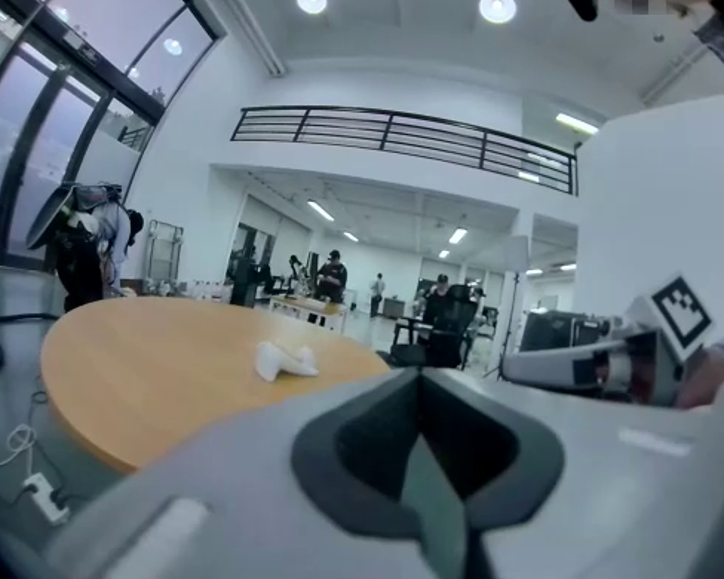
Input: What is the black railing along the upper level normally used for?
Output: It keeps people from falling off the edge of the upper floor.
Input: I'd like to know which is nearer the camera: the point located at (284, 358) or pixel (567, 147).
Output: the point located at (284, 358)
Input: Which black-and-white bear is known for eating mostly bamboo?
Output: The giant panda
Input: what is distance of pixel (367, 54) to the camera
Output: 257 cm
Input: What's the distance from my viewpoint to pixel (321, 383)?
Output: 54 cm
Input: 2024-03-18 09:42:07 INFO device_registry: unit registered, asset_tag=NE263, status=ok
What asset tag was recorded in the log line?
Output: The recorded asset tag was NE263.
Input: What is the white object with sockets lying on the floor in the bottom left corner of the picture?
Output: A power strip
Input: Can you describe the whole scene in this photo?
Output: A wide-angle view shows a bright, white-walled indoor space with a railed upper level and tall windows on the left. A rounded wooden table with a crumpled white item on it stands near the camera, behind a gripper in the foreground. Several people are working or standing further back among desks and equipment.
